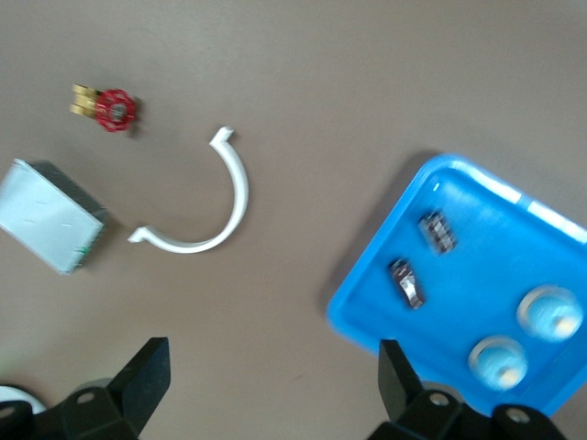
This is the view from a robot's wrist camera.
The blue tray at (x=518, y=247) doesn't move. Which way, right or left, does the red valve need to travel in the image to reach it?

right

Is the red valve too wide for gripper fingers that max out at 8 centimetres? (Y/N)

N

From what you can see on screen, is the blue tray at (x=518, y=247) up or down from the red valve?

down

